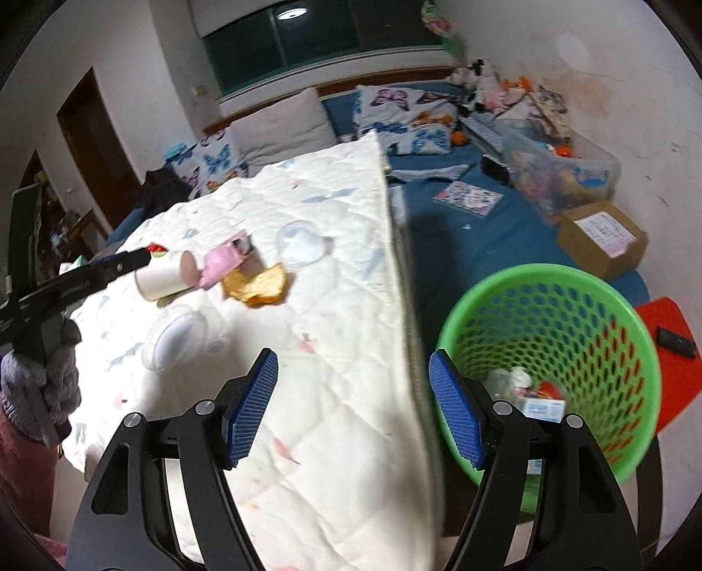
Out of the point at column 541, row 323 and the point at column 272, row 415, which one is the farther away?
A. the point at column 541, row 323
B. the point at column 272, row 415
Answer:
A.
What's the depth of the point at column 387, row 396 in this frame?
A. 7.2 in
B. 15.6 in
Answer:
A.
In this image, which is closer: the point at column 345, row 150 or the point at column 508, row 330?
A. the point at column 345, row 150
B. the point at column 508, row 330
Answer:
B.
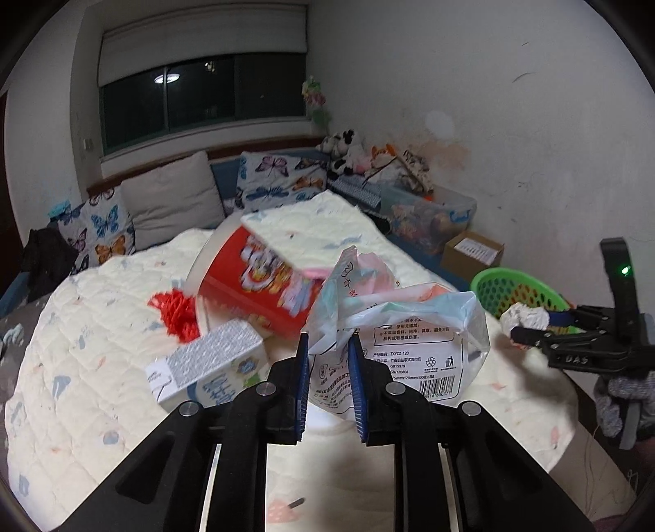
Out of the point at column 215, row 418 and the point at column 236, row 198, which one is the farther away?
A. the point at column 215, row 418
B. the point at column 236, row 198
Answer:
B.
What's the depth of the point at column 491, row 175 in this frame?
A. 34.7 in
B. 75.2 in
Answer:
A.
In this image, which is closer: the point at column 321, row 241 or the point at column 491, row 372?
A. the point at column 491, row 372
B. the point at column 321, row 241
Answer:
A.
